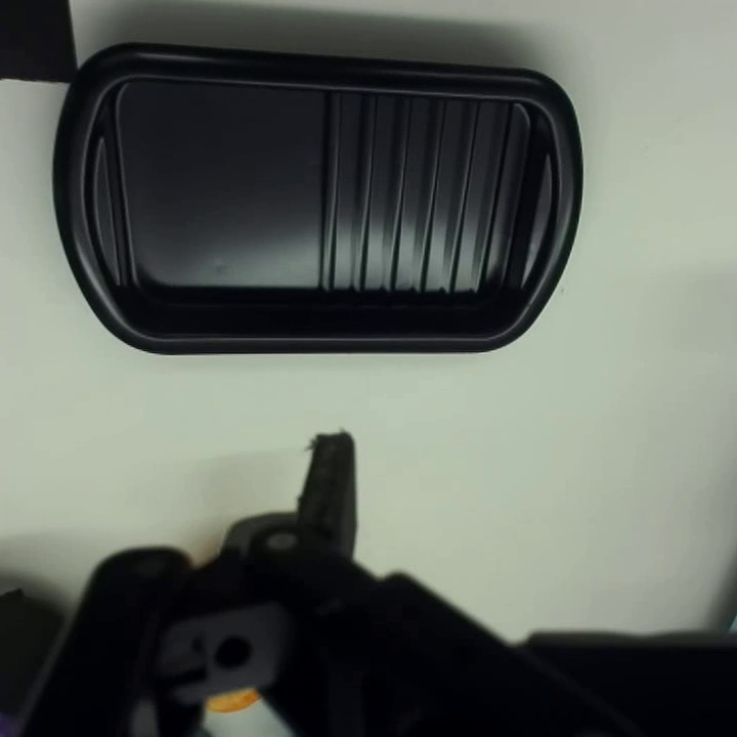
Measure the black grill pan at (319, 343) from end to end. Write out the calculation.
Real span ≈ 26.2 cm
Endpoints: (53, 192), (576, 227)
Apparent span = √((576 − 53)² + (227 − 192)²) = 524 px
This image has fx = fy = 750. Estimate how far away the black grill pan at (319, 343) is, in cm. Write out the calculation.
Depth = focal length × real span ÷ apparent span = 750 × 26.2 ÷ 524 = 37.5 cm
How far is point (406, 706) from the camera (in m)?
0.084
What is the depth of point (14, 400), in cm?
42.8
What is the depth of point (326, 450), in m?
0.150
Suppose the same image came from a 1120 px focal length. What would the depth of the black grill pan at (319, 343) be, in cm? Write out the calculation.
Depth = focal length × real span ÷ apparent span = 1120 × 26.2 ÷ 524 = 56.0 cm
